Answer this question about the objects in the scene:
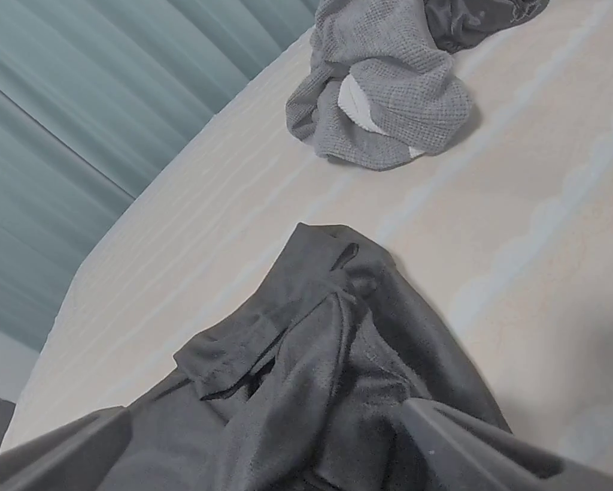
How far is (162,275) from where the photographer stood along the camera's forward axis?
1.299ft

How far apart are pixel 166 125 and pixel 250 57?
0.47 metres

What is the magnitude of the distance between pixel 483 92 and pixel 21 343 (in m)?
2.83

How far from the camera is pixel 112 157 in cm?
122.4

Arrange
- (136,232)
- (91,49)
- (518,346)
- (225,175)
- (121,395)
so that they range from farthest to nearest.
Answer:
(91,49) > (136,232) > (225,175) > (121,395) > (518,346)

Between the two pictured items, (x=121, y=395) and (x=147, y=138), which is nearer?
(x=121, y=395)

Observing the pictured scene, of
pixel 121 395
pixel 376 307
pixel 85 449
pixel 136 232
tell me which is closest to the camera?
pixel 85 449

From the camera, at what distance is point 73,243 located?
138.3 centimetres

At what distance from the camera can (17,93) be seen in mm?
921

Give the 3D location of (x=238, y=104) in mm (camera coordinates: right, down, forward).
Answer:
(-188, -410, 842)

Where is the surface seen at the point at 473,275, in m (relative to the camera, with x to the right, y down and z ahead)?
(0.082, 0.014, 0.144)

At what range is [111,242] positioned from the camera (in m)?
0.90

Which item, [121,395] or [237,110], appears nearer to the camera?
[121,395]

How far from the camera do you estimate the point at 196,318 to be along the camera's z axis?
0.27m

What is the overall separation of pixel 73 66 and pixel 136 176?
574 millimetres

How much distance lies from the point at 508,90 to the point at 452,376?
0.21m

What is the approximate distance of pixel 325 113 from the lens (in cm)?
27.8

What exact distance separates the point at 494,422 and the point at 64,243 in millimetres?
1873

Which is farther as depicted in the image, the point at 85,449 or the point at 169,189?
the point at 169,189

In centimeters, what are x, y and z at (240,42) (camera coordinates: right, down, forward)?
(-24.7, -84.3, 113.0)

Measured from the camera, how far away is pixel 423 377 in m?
0.12

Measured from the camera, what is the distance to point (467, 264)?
0.493 feet

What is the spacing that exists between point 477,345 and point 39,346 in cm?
271.0
